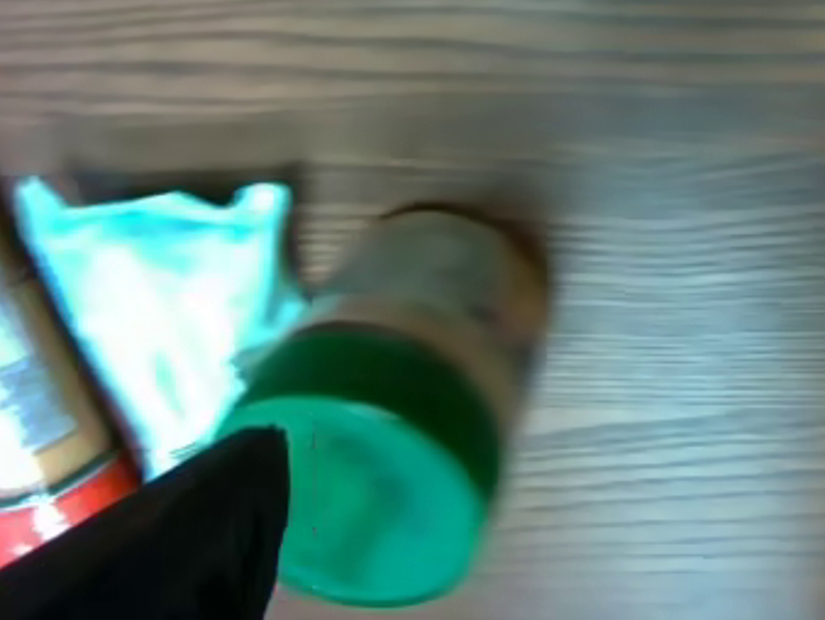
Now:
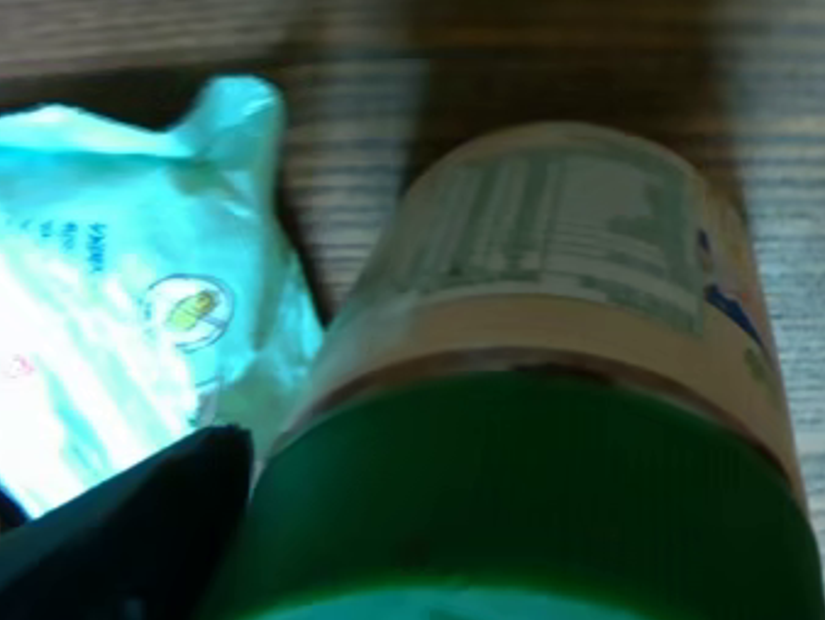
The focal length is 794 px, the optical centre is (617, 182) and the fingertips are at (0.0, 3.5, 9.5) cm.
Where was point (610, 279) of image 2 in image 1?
[421, 297]
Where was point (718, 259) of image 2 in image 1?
[498, 293]
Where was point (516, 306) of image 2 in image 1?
[378, 304]
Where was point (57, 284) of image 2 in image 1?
[167, 285]
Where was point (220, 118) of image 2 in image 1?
[256, 204]
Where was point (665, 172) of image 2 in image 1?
[479, 243]
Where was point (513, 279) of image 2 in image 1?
[381, 292]
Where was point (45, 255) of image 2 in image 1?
[162, 270]
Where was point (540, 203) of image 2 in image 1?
[406, 257]
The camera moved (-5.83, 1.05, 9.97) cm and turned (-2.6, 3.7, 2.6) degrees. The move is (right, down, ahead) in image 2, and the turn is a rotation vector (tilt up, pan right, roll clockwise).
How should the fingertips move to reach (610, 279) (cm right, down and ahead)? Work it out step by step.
Match in image 1: (421, 297)
Lens distortion: small
Corrected for the turn = (421, 297) rotated by (2.6, -3.7, -2.6) degrees = (372, 272)
Disparity in x = 372 - 610 = -238 px
Pixels from centre = 372 - 617 = -245 px
Depth = (focal length * move right - pixels from centre * move ahead) / disparity = (794 * (-5.83) - (-245) * 9.97) / (-238) = (-4629.02 - (-2442.65)) / (-238) = -2186.37 / (-238) = 9.2 cm
Right of the camera = (x - centre x) * depth / focal length = (610 - 617) * 9.2 / 794 = -0.1 cm
Down from the camera = (y - centre y) * depth / focal length = (279 - 182) * 9.2 / 794 = 1.1 cm
From the fingertips = (right, down, depth) - fingertips = (-0.1, 1.1, 9.2) - (0.0, 3.5, 9.5) = (-0.1, -2.4, -0.3) cm
Is that point where the fingertips would close? no
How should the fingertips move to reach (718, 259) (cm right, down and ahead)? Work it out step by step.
Match in image 1: (498, 293)
Lens distortion: small
Corrected for the turn = (498, 293) rotated by (2.6, -3.7, -2.6) degrees = (450, 264)
Disparity in x = 450 - 718 = -268 px
Pixels from centre = 450 - 617 = -167 px
Depth = (focal length * move right - pixels from centre * move ahead) / disparity = (794 * (-5.83) - (-167) * 9.97) / (-268) = (-4629.02 - (-1664.99)) / (-268) = -2964.03 / (-268) = 11.1 cm
Right of the camera = (x - centre x) * depth / focal length = (718 - 617) * 11.1 / 794 = 1.4 cm
Down from the camera = (y - centre y) * depth / focal length = (259 - 182) * 11.1 / 794 = 1.1 cm
From the fingertips = (right, down, depth) - fingertips = (1.4, 1.1, 11.1) - (0.0, 3.5, 9.5) = (1.4, -2.4, 1.6) cm
Is that point where the fingertips would close? no
